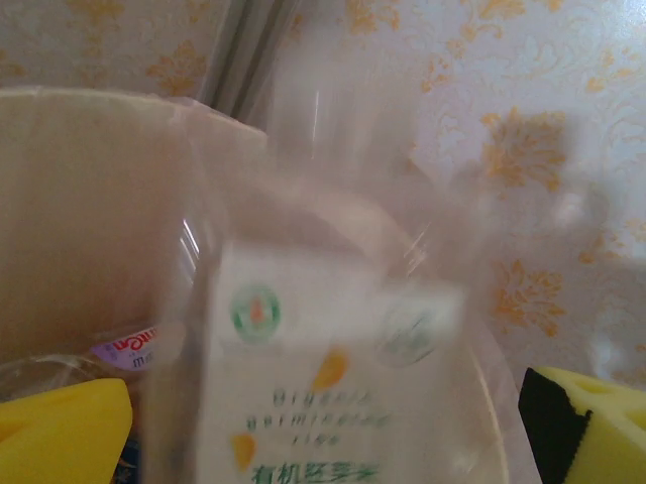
Can you tell how far the purple-labelled bottle at (131, 348) is from the camera in millimeters? Digits only.
257
Do you think the spot at (430, 185) or the spot at (595, 100) is closer to the camera?
spot at (595, 100)
What's the camera depth reading for the spot at (536, 148) in millimeters? Digits only.
228
I want the one farther from the camera, the spot at (564, 26) or the spot at (66, 85).
spot at (66, 85)
